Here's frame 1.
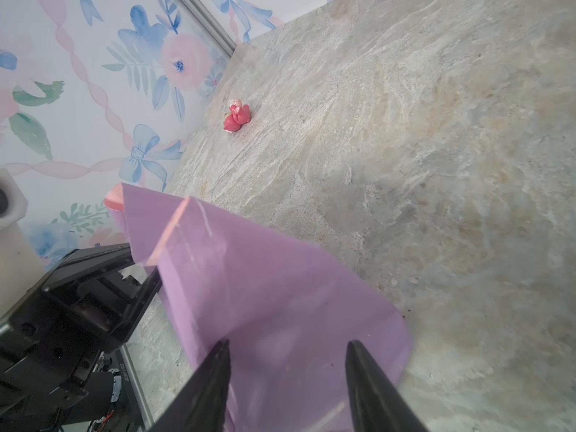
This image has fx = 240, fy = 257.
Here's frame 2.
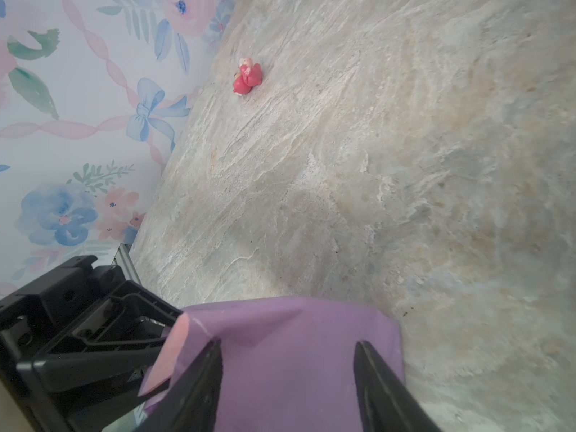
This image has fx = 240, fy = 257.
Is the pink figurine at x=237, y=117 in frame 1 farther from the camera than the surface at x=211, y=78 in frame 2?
no
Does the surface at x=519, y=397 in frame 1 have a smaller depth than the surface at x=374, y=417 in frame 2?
no
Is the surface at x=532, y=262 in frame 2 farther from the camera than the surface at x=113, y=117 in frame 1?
no
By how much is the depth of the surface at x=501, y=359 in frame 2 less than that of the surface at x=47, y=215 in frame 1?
14.2 inches
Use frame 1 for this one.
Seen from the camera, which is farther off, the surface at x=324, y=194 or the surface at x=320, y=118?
the surface at x=320, y=118
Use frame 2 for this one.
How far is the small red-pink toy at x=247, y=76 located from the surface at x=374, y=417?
18.0 inches
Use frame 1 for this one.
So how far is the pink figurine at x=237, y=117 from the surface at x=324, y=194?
10.4 inches
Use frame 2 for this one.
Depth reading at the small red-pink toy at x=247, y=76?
16.5 inches
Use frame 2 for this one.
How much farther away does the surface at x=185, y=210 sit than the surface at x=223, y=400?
16.0 inches
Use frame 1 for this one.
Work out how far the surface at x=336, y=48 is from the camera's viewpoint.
15.3 inches
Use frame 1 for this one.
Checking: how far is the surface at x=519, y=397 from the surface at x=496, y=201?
4.8 inches
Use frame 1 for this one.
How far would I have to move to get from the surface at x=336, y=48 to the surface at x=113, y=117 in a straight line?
21.0 inches
